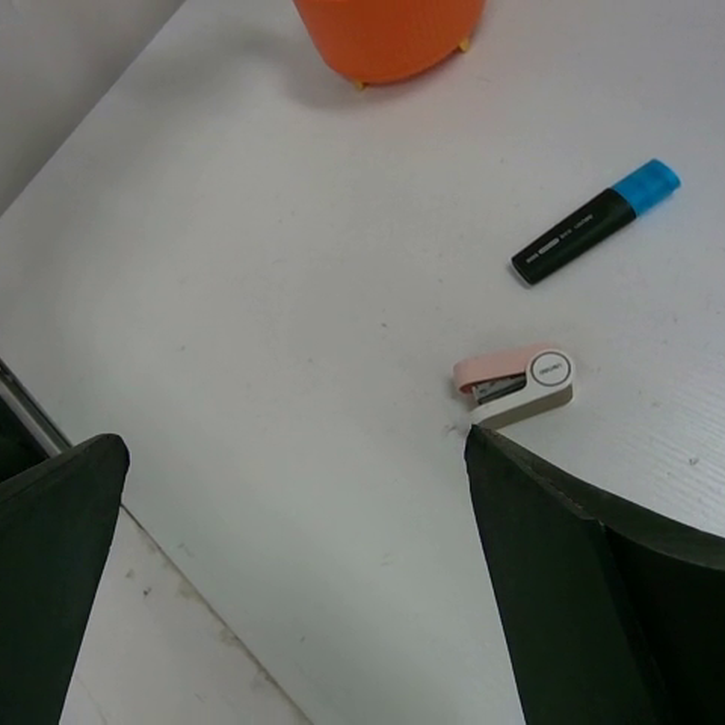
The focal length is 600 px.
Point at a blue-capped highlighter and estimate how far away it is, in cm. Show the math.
Location: (595, 222)
Edge pixels: (517, 273), (672, 170)
Size in pixels = √((672 − 517)² + (273 − 170)²) = 186 px
Physical size ≈ 10.9 cm
Distance = focal length × physical size ÷ size in pixels = 600 × 10.9 ÷ 186 = 35.2 cm
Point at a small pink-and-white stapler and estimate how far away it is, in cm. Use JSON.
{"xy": [517, 381], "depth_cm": 34.0}
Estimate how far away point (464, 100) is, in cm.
45.8
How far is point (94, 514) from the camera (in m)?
0.128
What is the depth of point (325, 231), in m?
0.461
